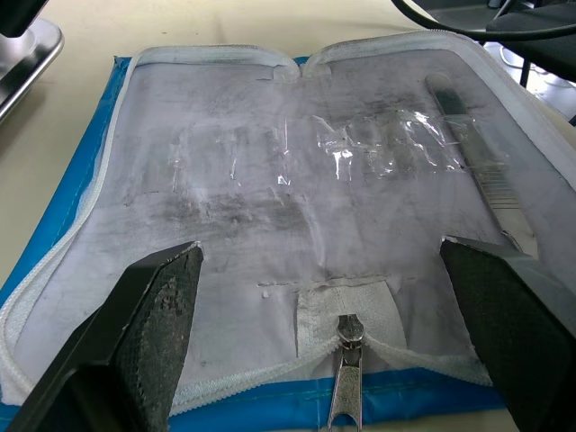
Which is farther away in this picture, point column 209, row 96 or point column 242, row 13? point column 242, row 13
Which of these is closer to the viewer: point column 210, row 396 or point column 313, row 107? point column 210, row 396
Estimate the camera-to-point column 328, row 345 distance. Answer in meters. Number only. 0.088
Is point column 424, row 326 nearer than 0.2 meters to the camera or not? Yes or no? Yes.
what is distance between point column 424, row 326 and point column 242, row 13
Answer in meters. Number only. 0.244
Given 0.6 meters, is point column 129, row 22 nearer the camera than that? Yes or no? Yes.
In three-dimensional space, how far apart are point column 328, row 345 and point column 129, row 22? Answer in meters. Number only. 0.263
